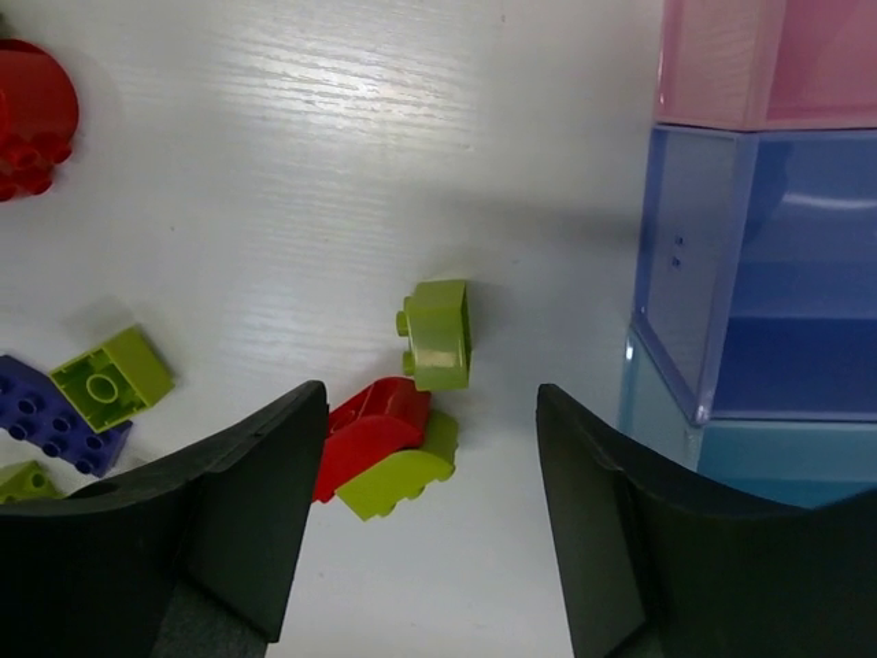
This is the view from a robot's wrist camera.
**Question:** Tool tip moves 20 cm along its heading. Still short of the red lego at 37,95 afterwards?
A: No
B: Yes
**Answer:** A: No

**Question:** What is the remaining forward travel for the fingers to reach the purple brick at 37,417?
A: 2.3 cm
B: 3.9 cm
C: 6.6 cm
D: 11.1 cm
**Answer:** B: 3.9 cm

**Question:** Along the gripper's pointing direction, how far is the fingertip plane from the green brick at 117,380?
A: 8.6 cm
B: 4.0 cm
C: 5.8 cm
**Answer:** B: 4.0 cm

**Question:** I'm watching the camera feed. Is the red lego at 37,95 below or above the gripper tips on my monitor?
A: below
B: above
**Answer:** B: above

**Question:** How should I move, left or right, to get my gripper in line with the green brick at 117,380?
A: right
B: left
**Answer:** B: left

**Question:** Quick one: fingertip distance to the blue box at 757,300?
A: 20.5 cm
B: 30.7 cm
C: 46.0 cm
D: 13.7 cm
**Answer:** D: 13.7 cm

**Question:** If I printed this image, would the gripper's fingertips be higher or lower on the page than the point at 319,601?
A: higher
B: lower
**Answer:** A: higher

